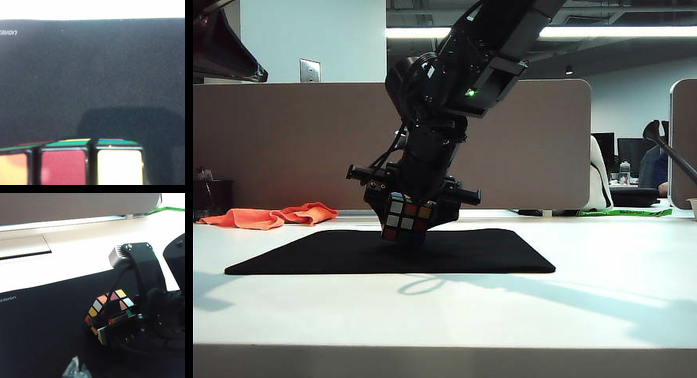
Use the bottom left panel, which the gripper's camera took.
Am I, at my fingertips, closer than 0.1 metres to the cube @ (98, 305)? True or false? False.
